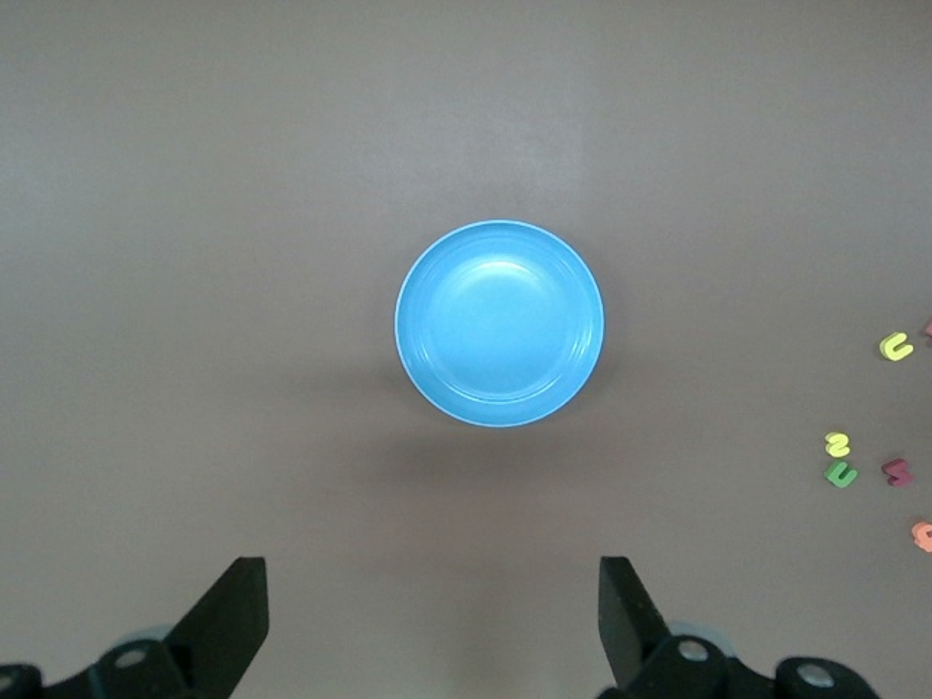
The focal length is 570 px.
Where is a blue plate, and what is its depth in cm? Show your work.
Position in the image: (500, 325)
Edge pixels: (425, 397), (572, 250)
Size in pixels = sqrt((572 - 425)**2 + (397 - 250)**2) = 208 px
Physical size ~ 19.7 cm
Depth = focal length * physical size / size in pixels = 570 * 19.7 / 208 = 54.0 cm
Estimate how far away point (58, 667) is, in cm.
63.1
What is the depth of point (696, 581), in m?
0.603
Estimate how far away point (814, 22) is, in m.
0.502
